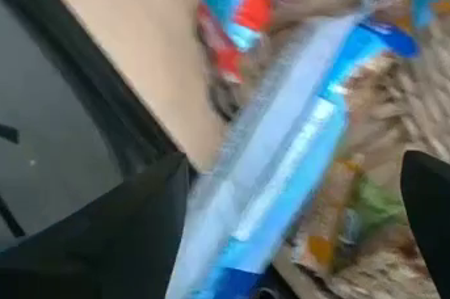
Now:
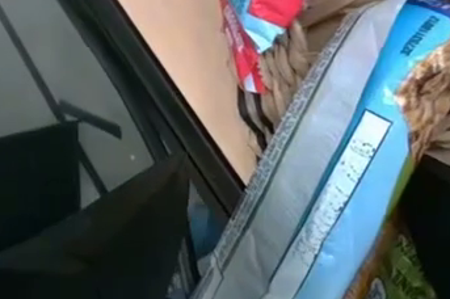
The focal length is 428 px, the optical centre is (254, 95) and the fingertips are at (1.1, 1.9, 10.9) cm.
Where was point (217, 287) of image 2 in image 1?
[201, 221]
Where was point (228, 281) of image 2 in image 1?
[211, 215]
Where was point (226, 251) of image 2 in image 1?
[207, 195]
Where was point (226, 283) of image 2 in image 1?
[209, 217]
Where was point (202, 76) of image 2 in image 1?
[157, 72]
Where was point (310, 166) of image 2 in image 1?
[276, 134]
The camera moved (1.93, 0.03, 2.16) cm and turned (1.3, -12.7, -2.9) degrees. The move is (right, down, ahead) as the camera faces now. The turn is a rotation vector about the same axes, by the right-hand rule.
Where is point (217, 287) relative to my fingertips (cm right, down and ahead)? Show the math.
Same point in image 1: (201, 221)
Lens distortion: small
Corrected for the turn = (201, 221) rotated by (-1.3, 12.7, 2.9) degrees = (290, 231)
Disparity in x = 290 - 217 = 73 px
Pixels from centre = 290 - 254 = 36 px
Depth = (focal length * move right - pixels from centre * move ahead) / disparity = (428 * 1.93 - 36 * 2.16) / 73 = (826.04 - 77.76) / 73 = 748.28 / 73 = 10.3 cm
Right of the camera = (x - centre x) * depth / focal length = (217 - 254) * 10.3 / 428 = -0.9 cm
Down from the camera = (y - centre y) * depth / focal length = (287 - 95) * 10.3 / 428 = 4.6 cm
Offset = (right, down, depth) - fingertips = (-0.9, 4.6, 10.3) - (1.1, 1.9, 10.9) = (-2.0, 2.7, -0.6) cm
If I closed now, would that point be between the fingertips? no
